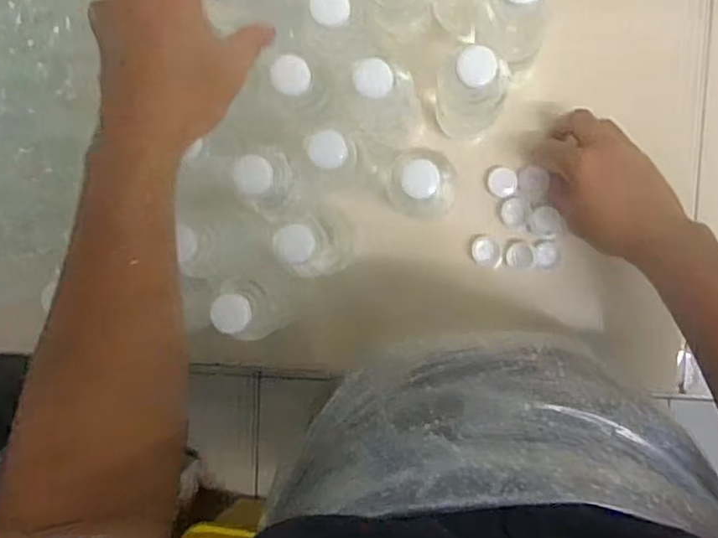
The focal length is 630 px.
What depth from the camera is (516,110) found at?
1.953 ft

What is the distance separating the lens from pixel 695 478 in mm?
342

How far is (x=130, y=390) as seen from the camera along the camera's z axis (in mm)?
365

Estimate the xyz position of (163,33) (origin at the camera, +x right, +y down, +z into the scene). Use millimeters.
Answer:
(-109, -132, 360)

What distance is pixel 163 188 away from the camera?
0.38 metres

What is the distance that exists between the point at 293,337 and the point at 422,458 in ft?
1.05

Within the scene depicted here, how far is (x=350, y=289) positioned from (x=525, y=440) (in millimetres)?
335

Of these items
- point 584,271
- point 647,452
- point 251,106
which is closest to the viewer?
point 647,452

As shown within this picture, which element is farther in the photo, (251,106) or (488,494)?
(251,106)

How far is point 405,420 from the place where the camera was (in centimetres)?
35.2

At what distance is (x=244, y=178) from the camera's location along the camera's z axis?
44.9 centimetres

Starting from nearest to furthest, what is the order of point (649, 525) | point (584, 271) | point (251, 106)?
point (649, 525) → point (251, 106) → point (584, 271)

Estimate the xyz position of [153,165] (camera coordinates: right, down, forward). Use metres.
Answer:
(-0.119, -0.060, 0.372)

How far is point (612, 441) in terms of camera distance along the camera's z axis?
1.102ft

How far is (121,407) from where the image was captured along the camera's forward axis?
0.36 metres

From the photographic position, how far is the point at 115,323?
367 mm

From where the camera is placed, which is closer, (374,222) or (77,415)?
(77,415)

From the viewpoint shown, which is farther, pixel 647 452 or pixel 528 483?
pixel 647 452

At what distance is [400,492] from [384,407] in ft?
0.22

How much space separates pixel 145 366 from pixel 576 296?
52.5cm

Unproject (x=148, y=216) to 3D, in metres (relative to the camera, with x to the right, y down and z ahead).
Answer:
(-0.121, -0.030, 0.373)

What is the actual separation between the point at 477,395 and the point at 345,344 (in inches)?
11.91

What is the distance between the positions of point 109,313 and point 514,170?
387 millimetres
